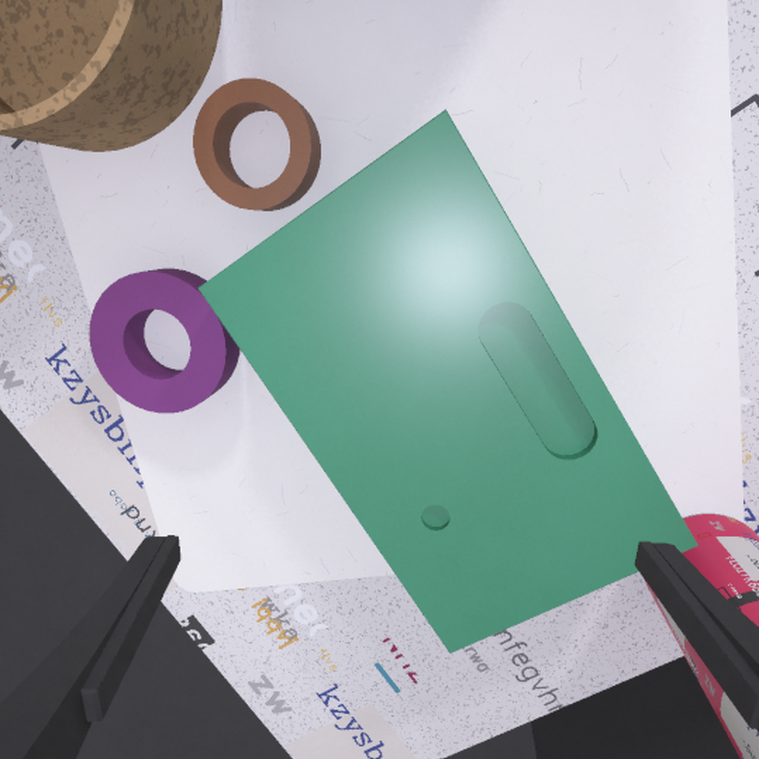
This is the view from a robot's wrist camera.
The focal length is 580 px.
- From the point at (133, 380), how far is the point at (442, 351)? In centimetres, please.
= 14.6
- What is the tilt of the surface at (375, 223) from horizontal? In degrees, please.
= 0
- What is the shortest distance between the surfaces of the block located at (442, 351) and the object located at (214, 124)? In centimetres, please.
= 1.3
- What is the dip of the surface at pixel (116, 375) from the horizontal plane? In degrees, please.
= 0
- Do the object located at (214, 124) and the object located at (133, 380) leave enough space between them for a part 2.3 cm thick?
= yes
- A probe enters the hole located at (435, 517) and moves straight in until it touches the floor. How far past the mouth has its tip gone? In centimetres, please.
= 0.3
